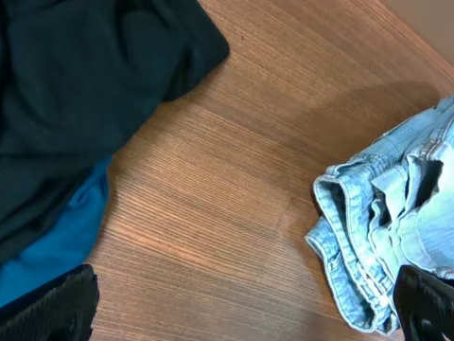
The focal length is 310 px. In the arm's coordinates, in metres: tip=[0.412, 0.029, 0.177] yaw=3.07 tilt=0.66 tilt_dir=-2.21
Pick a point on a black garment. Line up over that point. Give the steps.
Black garment: at (65, 67)
Spot straight below the gripper: (163, 226)
Offset right in the image: about -0.072 m
Offset up in the image: about 0.102 m
Image right, in the arm's axes = (cos(yaw), sin(yaw)) = (cos(3.07), sin(3.07)) = (-0.997, 0.072)
Image up, in the arm's axes = (-sin(yaw), cos(yaw)) = (-0.072, -0.997)
Move = offset right * image right + offset up * image up = -0.072 * (-0.997, 0.072) + 0.102 * (-0.072, -0.997) = (0.064, -0.107) m
Target = tip + move = (0.412, 0.029) + (0.064, -0.107) = (0.476, -0.078) m
Distance to move = sqrt(0.064^2 + (-0.107)^2) = 0.125 m
Lined up before moving (within 0.02 m)? 0.125 >= 0.02, so no
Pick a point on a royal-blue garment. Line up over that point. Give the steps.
Royal-blue garment: at (60, 251)
Spot straight below the gripper: (163, 226)
Offset right in the image: about -0.075 m
Offset up in the image: about -0.013 m
Image right, in the arm's axes = (cos(yaw), sin(yaw)) = (cos(3.07), sin(3.07)) = (-0.997, 0.072)
Image up, in the arm's axes = (-sin(yaw), cos(yaw)) = (-0.072, -0.997)
Move = offset right * image right + offset up * image up = -0.075 * (-0.997, 0.072) + (-0.013) * (-0.072, -0.997) = (0.076, 0.008) m
Target = tip + move = (0.412, 0.029) + (0.076, 0.008) = (0.488, 0.037) m
Distance to move = sqrt(0.076^2 + 0.008^2) = 0.076 m
Lined up before moving (within 0.02 m)? 0.076 >= 0.02, so no
